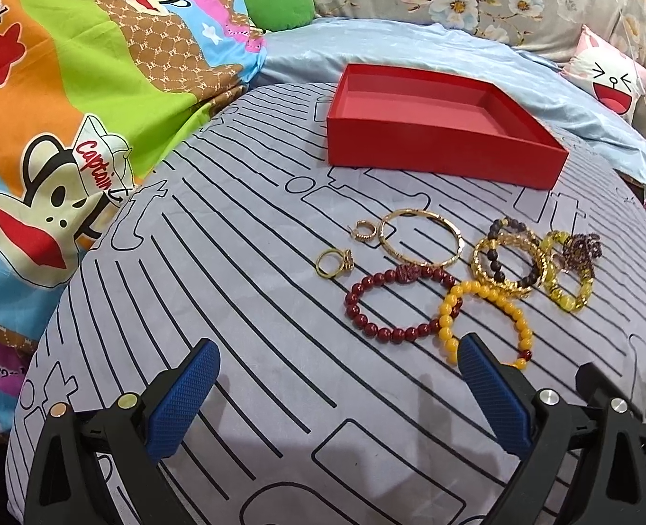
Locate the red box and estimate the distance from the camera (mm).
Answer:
(435, 134), 215 mm

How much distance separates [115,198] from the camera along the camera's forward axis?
289mm

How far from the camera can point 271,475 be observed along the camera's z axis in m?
0.110

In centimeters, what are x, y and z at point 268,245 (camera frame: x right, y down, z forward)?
(-3.8, -1.2, 20.1)

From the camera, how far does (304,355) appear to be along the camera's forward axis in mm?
151

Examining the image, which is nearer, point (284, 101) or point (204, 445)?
point (204, 445)

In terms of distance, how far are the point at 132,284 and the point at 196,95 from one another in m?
0.320

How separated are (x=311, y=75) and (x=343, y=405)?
1.899 feet

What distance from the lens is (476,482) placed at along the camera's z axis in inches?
3.83

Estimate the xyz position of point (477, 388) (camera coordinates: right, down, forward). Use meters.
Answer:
(0.058, 0.049, 0.092)

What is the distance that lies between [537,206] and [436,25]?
1.186 m

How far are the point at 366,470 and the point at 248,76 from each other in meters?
0.612

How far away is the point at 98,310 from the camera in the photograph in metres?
0.166

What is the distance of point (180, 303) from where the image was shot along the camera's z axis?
173 millimetres

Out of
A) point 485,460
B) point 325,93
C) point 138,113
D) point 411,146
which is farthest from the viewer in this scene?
point 325,93

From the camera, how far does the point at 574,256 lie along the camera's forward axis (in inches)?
6.75

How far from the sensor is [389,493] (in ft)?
0.330

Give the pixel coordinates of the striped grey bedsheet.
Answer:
(222,276)

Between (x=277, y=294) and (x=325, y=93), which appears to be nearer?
(x=277, y=294)

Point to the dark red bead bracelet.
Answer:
(388, 300)
